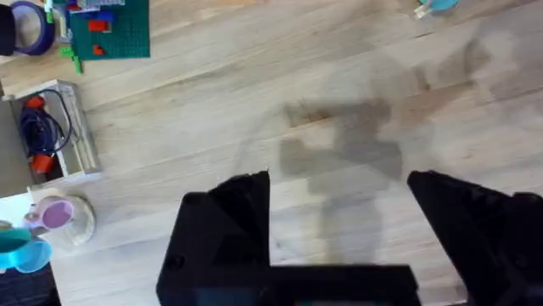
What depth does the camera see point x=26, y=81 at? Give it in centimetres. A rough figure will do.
62 cm or so.
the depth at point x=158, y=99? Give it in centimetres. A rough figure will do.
58 cm.
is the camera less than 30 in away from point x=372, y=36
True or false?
true
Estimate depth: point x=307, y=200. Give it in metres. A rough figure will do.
0.55 m.
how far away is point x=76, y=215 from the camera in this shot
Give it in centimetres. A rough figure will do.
The camera is 60 cm from point x=76, y=215.
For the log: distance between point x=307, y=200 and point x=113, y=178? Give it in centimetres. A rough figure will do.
38 cm
